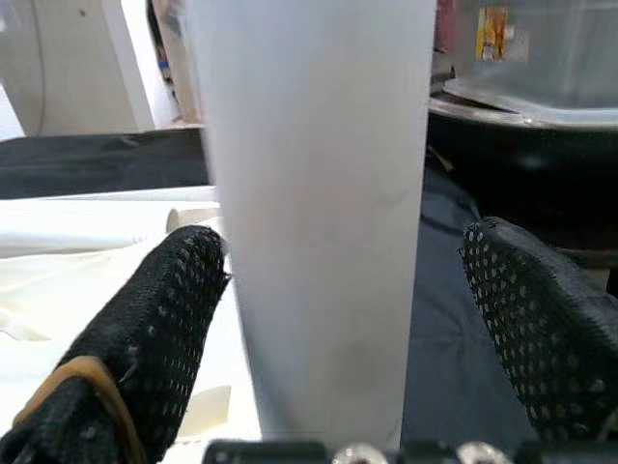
> Distance from the white leg @ (319, 193) to point (463, 387) (centimeters)?
approximately 19.5 cm
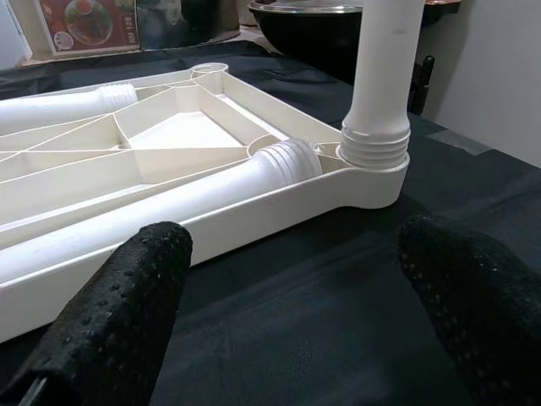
> Distance from the upright white leg @ (381, 67) to point (298, 175) (centimeters)?
approximately 8.6 cm
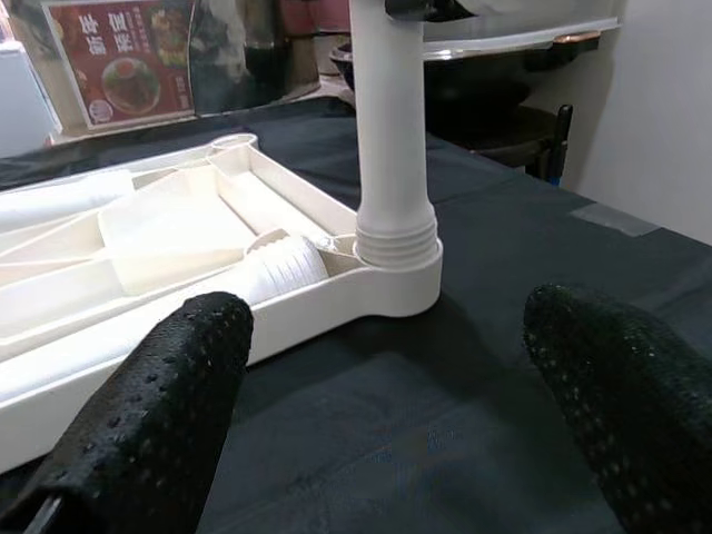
> Distance from the upright white leg @ (389, 146) to the loose leg @ (284, 268) (centimeters)?
approximately 8.3 cm
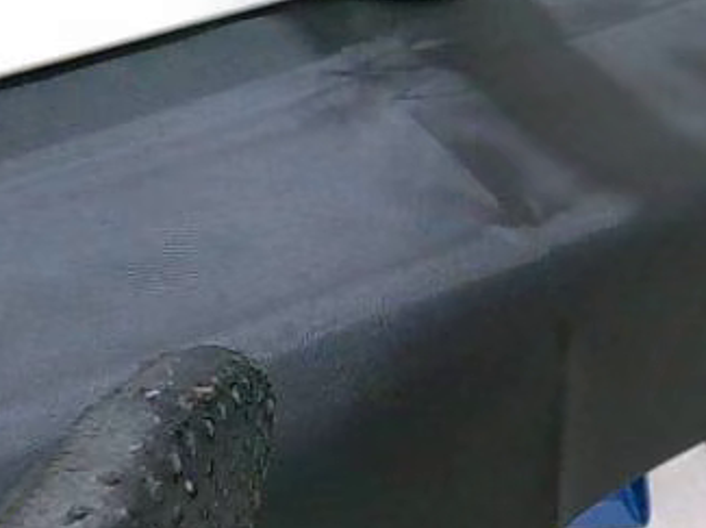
> Distance from point (561, 242) to the black cloth @ (435, 211) (centimeters)?
approximately 3.4 cm
